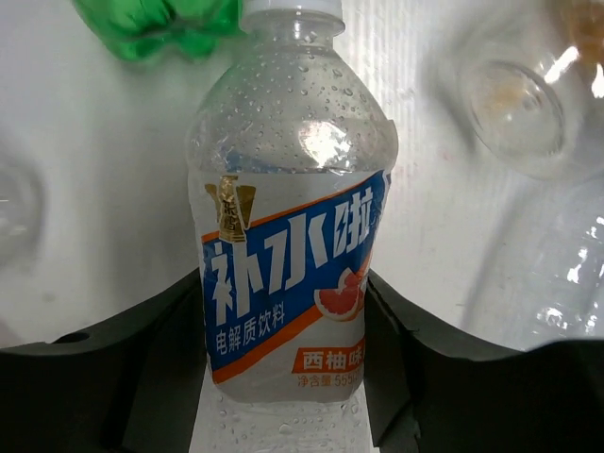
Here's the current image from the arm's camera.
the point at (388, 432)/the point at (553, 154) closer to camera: point at (388, 432)
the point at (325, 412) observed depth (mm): 111
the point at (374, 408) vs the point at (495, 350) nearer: point at (495, 350)
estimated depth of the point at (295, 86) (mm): 95
